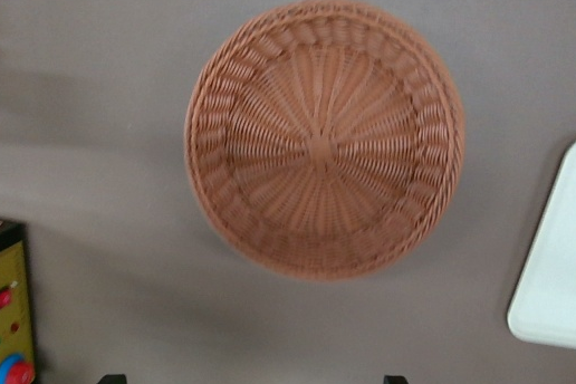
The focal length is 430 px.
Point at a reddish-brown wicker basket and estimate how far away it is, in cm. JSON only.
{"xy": [326, 115], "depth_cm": 48.3}
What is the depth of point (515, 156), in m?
0.490
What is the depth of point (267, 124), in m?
0.492
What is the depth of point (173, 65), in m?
0.489
